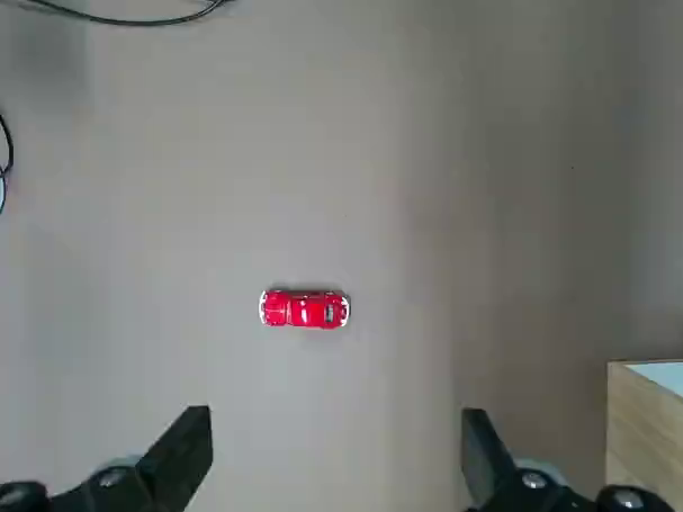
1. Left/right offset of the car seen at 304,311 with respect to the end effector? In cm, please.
7.2 cm left or so.
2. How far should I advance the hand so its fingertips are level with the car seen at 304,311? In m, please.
About 0.400 m.
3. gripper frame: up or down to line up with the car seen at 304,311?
Move down.
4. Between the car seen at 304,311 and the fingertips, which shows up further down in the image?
In the image, the fingertips appear further down.
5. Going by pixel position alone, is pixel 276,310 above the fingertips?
Yes.
